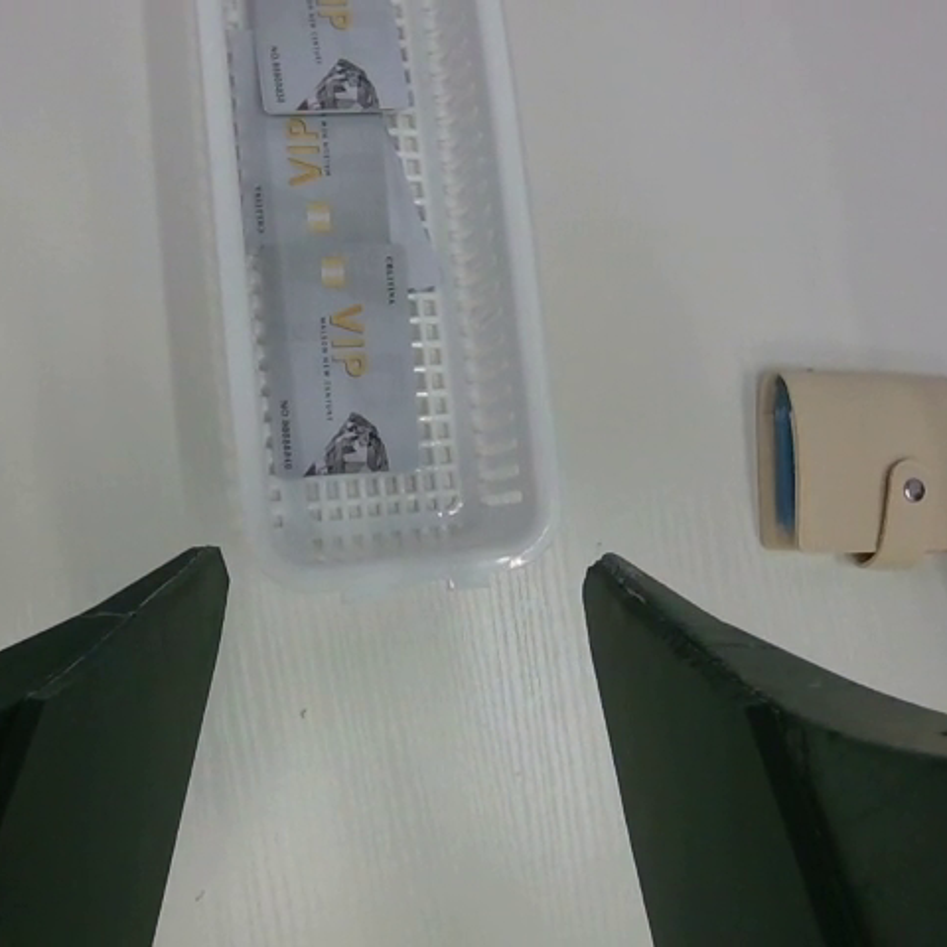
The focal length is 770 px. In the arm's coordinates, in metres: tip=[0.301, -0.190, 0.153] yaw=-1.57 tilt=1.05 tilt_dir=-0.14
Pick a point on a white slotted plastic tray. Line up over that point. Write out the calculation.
White slotted plastic tray: at (466, 517)
Going straight down, the gripper lands at: (330, 585)
Gap right in the picture: about 0.057 m
Gap up in the picture: about 0.026 m
Picture right, in the arm's axes = (cos(yaw), sin(yaw)) = (cos(-1.57), sin(-1.57)) = (0.001, -1.000)
Picture up, in the arm's axes = (-sin(yaw), cos(yaw)) = (1.000, 0.001)
Move = gap right * picture right + gap up * picture up = 0.057 * (0.001, -1.000) + 0.026 * (1.000, 0.001) = (0.026, -0.057) m
Target = tip + move = (0.301, -0.190) + (0.026, -0.057) = (0.327, -0.247) m
Distance to move = sqrt(0.026^2 + (-0.057)^2) = 0.063 m
Lined up before the move (within 0.02 m)? 0.063 >= 0.02, so no
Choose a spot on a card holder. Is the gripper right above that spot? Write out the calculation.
Card holder: at (878, 464)
Going straight down, the gripper lands at: (330, 585)
Gap right in the picture: about 0.241 m
Gap up in the picture: about 0.053 m
Picture right, in the arm's axes = (cos(yaw), sin(yaw)) = (cos(-1.57), sin(-1.57)) = (0.001, -1.000)
Picture up, in the arm's axes = (-sin(yaw), cos(yaw)) = (1.000, 0.001)
Move = gap right * picture right + gap up * picture up = 0.241 * (0.001, -1.000) + 0.053 * (1.000, 0.001) = (0.053, -0.241) m
Target = tip + move = (0.301, -0.190) + (0.053, -0.241) = (0.354, -0.431) m
Distance to move = sqrt(0.053^2 + (-0.241)^2) = 0.247 m
Lined up (within 0.02 m)? 0.247 >= 0.02, so no
